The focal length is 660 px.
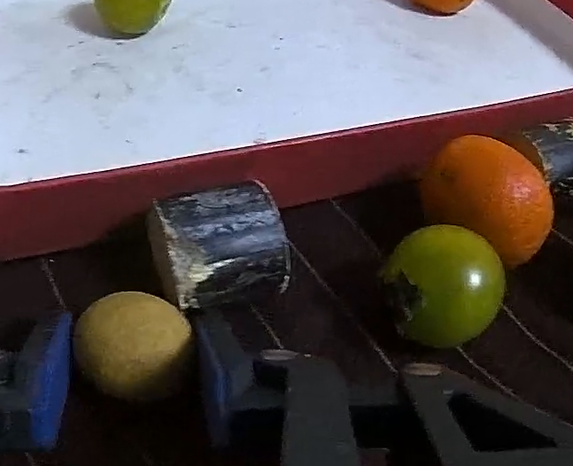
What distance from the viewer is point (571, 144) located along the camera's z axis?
221 millimetres

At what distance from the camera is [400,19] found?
0.330 m

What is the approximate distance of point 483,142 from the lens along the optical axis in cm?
19.7

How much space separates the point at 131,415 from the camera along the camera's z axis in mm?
147

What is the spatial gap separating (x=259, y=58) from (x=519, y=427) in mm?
224

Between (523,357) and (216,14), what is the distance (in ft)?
0.698

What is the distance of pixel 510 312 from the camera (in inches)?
7.82

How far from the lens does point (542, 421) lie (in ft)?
0.290

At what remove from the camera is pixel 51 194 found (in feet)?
0.519

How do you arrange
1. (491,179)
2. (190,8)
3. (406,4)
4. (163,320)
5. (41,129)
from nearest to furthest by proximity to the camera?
(163,320) → (491,179) → (41,129) → (190,8) → (406,4)

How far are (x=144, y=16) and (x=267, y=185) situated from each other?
0.122 metres

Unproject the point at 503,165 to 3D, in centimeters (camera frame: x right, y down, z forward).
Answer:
(6.6, -1.9, 19.1)

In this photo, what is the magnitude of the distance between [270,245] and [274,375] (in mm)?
63

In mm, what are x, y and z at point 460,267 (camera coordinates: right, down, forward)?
(46, 10, 172)

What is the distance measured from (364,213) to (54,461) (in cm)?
12.6

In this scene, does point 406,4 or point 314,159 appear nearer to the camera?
point 314,159

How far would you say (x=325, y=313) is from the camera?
0.618 ft

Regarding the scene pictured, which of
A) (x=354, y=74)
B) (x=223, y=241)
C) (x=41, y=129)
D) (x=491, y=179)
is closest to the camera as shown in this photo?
(x=223, y=241)

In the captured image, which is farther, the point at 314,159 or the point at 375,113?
the point at 375,113

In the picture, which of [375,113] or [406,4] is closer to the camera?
[375,113]

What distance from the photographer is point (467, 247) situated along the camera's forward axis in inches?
6.93

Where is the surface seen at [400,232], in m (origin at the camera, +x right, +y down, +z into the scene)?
(0.038, 0.000, 0.216)

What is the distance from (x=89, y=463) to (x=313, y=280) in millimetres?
86
